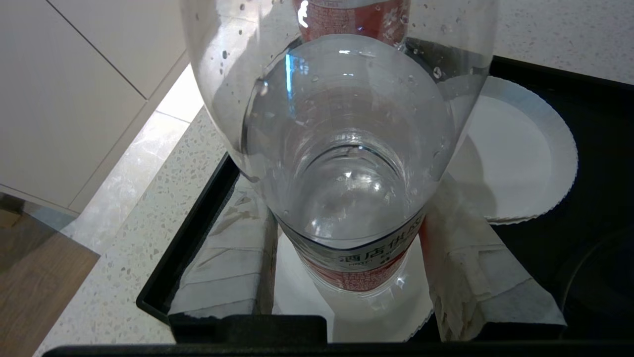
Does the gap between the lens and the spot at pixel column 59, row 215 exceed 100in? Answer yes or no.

no

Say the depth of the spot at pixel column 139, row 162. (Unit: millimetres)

1244

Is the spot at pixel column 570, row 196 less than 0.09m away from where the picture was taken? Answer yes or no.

no

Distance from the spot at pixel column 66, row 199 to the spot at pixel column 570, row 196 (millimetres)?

1456

